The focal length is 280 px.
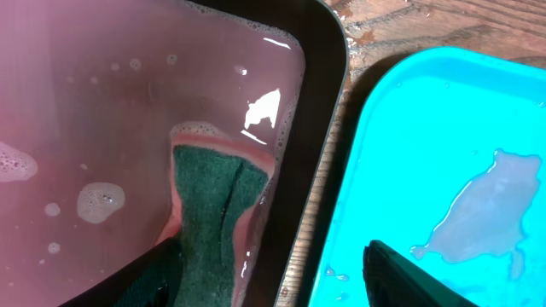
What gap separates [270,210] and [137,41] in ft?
0.37

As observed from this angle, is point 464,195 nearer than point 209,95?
No

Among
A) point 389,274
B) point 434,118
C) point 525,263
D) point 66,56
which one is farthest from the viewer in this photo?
point 525,263

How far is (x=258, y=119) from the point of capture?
6.01 inches

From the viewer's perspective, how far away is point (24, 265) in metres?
0.15

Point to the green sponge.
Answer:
[213,217]

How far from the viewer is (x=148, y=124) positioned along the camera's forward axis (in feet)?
0.47

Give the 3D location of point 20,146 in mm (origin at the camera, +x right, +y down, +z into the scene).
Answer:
(-127, -4, 138)

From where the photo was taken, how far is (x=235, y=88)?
0.15 metres

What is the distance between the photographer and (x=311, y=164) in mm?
132

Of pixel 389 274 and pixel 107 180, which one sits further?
pixel 107 180

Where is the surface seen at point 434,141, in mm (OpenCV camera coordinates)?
(102, -8, 174)

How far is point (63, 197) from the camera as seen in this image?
147 mm

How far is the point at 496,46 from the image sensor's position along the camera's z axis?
0.549ft

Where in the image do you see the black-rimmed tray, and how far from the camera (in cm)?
(318, 128), 13.0 cm

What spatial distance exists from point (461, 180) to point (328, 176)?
0.09 m

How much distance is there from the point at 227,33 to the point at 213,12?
12 mm

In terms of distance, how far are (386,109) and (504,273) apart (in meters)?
0.17

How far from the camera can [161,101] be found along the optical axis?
14.3 cm
